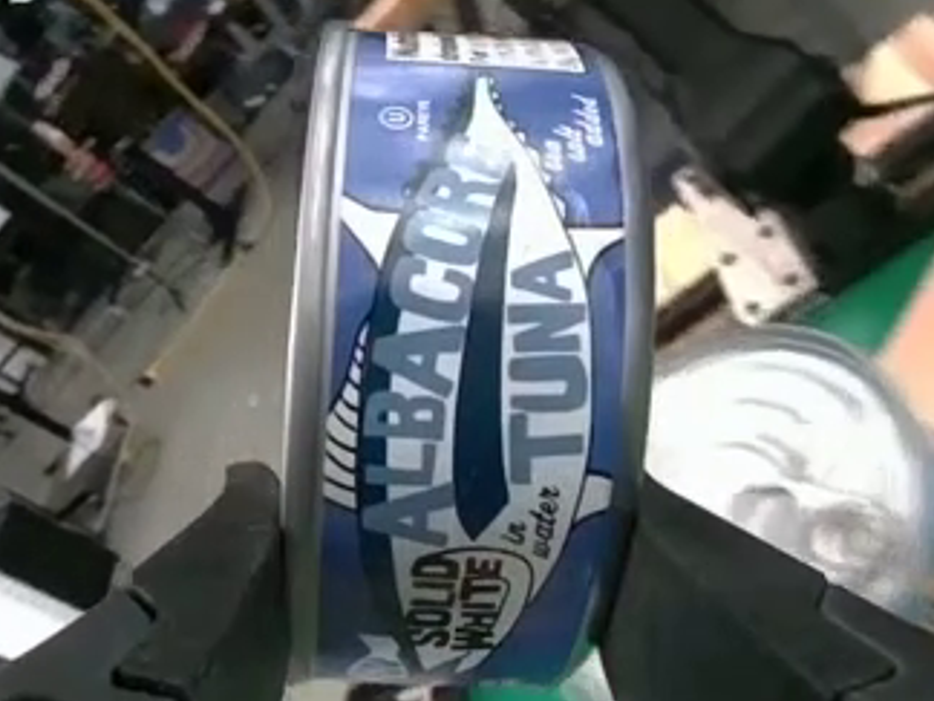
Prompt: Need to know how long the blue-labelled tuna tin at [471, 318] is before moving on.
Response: 6.9 cm.

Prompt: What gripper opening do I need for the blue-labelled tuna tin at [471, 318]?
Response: 3.3 cm.

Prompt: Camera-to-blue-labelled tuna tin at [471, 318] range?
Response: 8.5 cm.

